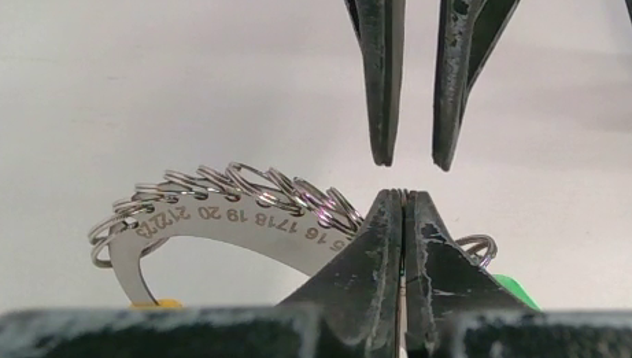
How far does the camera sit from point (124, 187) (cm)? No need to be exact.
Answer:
Somewhere near 43 cm.
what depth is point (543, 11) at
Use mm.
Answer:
Roughly 513 mm.
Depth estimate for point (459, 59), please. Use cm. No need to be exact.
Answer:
Its depth is about 15 cm.
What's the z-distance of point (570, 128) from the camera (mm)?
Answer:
About 402 mm from the camera.
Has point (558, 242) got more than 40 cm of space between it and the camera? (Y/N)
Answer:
N
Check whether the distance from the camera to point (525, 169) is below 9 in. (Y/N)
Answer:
N
